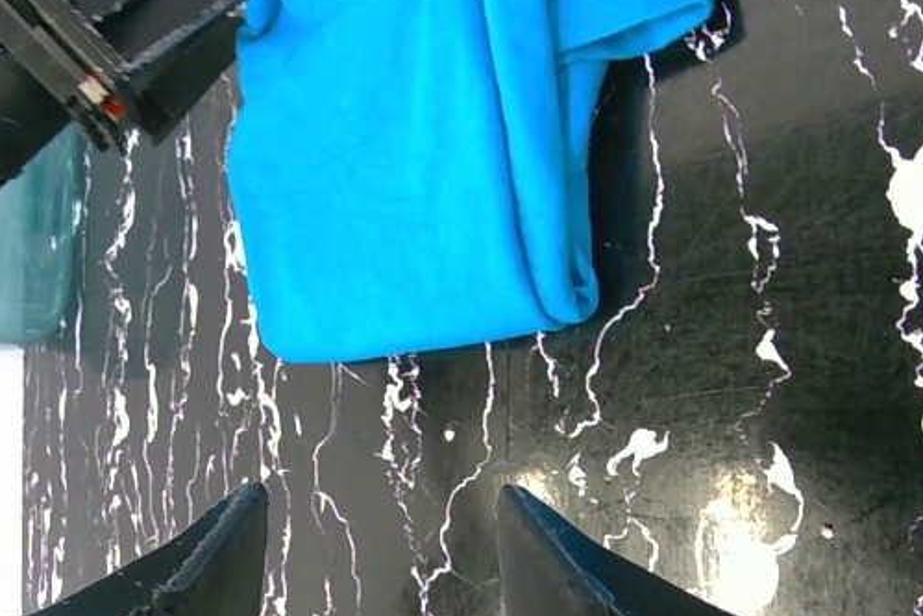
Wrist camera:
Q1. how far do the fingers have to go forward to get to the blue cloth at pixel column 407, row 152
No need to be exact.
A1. Around 15 centimeters

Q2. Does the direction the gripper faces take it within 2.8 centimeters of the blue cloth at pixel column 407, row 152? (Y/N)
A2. Y

